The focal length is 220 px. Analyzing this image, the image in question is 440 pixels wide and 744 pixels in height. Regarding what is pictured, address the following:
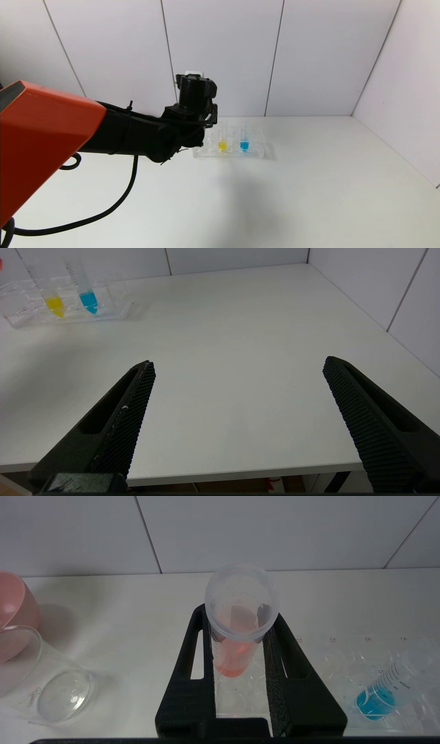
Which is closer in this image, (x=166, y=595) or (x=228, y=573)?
(x=228, y=573)

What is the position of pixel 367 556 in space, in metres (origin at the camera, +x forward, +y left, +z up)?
(0.374, -0.255, 0.105)

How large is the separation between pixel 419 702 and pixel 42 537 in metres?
0.58

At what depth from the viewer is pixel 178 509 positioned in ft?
1.02

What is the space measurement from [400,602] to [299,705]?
395 mm

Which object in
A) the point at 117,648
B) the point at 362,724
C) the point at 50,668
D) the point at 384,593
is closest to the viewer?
the point at 50,668

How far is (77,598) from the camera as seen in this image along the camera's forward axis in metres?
0.39

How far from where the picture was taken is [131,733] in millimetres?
263

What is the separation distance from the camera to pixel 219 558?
384 mm

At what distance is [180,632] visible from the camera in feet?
1.12

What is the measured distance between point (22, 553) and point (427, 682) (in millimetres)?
563

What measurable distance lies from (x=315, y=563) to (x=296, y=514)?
0.359 ft

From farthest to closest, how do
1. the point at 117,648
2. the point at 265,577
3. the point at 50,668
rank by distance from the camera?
the point at 117,648, the point at 50,668, the point at 265,577

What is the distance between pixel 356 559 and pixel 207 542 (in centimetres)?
25.8

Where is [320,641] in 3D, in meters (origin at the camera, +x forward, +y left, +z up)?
(0.320, -0.149, -0.034)

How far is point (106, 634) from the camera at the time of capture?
346 millimetres

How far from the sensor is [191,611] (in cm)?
36.4

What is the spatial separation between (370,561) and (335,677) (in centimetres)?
23.0

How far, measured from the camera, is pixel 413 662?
173 millimetres

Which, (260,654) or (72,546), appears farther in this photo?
(72,546)

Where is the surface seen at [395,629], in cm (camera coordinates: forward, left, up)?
(32.7, -26.5, -1.6)

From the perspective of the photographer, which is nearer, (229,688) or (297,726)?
(297,726)

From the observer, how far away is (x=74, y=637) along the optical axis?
34.4 centimetres
